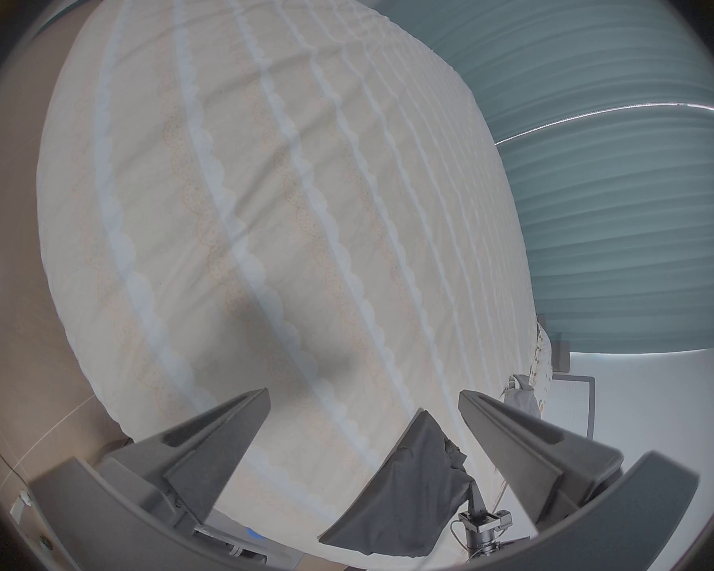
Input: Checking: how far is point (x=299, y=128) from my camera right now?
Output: 16.7 centimeters
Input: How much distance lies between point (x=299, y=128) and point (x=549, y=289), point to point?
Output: 182.7 centimeters
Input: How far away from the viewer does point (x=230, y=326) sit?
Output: 12.6 centimeters
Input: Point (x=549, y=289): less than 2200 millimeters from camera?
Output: yes
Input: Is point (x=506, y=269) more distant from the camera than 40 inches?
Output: no
